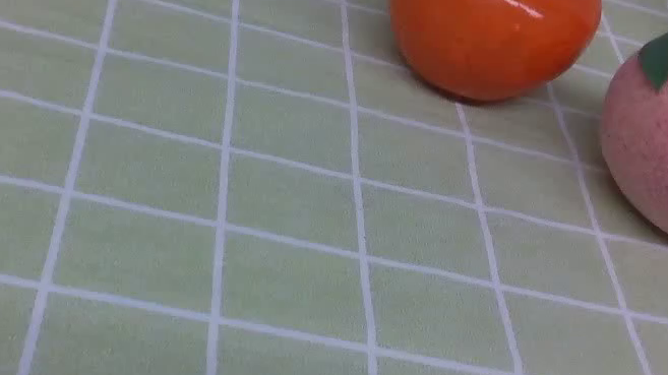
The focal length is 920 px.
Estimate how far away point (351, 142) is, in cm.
32.4
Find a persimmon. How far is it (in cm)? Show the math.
Position in the image: (491, 3)
Endpoints: (388, 4), (601, 4)
Span in pixels = 601 - 388 = 213 px
True span ≈ 8.0 cm
Distance = focal length × true span / span in pixels = 920 × 8.0 / 213 = 34.6 cm
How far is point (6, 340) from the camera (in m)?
0.224
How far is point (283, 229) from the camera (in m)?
0.283
